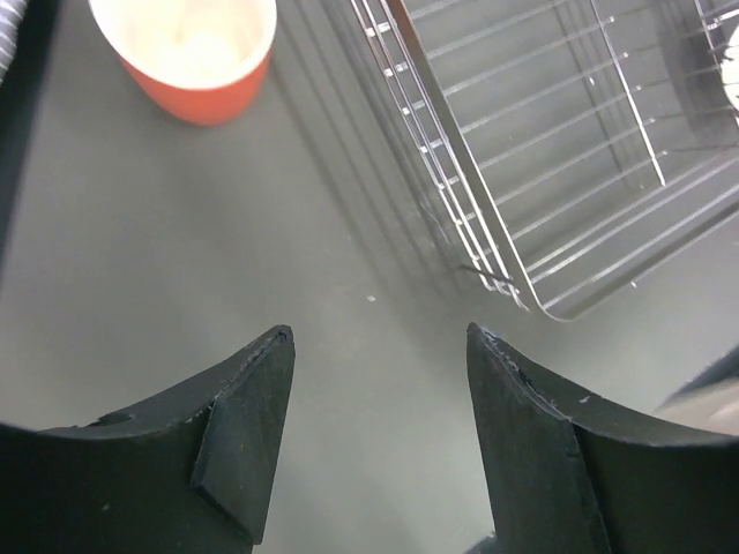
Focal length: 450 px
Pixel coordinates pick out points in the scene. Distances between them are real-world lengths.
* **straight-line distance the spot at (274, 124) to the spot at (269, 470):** 263mm
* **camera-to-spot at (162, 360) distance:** 305mm
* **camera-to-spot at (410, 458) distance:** 356mm
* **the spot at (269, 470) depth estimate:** 119mm
